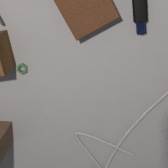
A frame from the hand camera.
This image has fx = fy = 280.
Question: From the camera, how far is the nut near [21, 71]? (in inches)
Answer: 15.4 in.

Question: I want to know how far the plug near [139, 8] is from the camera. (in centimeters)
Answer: Maybe 34.3 cm.

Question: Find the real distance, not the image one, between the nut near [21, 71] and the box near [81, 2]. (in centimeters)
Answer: roughly 13.0 cm

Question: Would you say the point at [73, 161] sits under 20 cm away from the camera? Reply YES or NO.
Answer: NO

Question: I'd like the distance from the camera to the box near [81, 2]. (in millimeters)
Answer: 333 mm or so.

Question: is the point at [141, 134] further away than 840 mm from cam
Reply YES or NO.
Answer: NO

